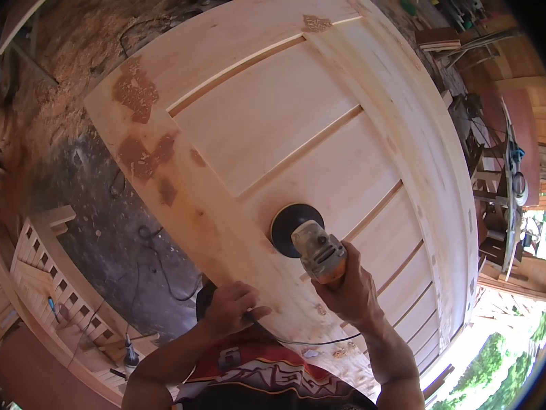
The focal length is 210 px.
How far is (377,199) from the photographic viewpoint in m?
0.452

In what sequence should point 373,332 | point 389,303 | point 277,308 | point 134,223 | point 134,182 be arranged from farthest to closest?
point 134,223, point 389,303, point 277,308, point 134,182, point 373,332

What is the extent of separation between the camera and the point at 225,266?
37.6cm

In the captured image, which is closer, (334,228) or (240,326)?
(240,326)

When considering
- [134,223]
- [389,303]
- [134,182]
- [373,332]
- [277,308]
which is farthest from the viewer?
[134,223]

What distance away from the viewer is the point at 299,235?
330mm

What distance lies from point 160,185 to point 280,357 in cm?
42.6

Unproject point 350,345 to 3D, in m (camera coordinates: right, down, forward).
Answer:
(0.241, 0.411, 0.487)

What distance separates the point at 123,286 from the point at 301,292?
1.316 m

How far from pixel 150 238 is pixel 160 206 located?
0.994m

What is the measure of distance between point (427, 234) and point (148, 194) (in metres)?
0.720

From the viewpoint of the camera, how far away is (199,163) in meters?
0.348

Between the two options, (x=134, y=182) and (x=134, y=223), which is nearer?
(x=134, y=182)

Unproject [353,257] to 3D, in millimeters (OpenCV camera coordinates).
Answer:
(129, 82, 308)

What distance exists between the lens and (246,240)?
382mm

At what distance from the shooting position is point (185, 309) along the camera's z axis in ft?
4.381

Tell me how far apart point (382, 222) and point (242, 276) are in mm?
354

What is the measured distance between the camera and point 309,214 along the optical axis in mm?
416

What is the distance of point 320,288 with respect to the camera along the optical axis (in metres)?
0.331

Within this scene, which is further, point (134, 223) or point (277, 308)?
point (134, 223)

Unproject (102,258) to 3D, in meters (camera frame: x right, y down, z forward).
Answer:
(-1.182, 0.375, 1.071)

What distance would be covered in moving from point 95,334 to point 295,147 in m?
1.366

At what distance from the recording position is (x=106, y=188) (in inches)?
40.90
